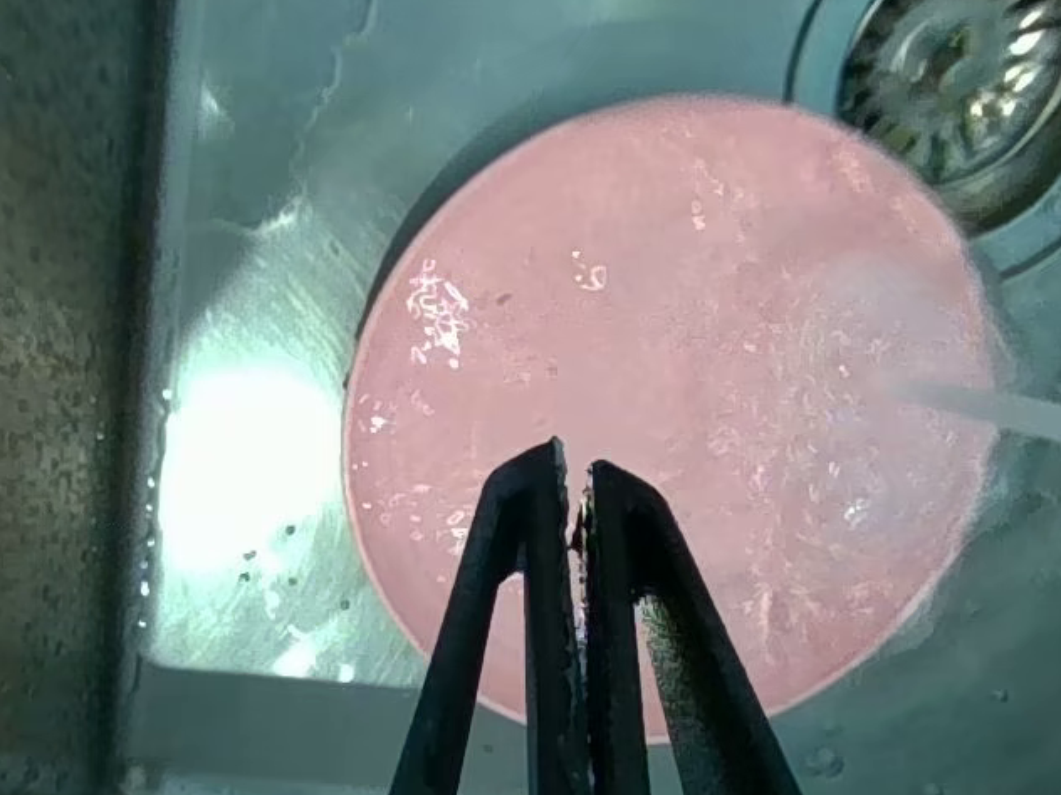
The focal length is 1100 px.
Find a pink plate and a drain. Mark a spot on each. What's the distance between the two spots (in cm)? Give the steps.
Pink plate: pixel (677, 287), depth ≈ 32.0 cm
Drain: pixel (961, 89), depth ≈ 33.3 cm
Offset in the image plane ≈ 11.0 cm
Depth offset = 33.3 − 32.0 = 1.3 cm
Total distance = √(offset in the image plane² + depth offset²) = √(11.0² + 1.3²) = 11.1 cm
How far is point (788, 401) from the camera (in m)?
0.332
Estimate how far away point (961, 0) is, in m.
0.323
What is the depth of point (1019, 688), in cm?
39.5
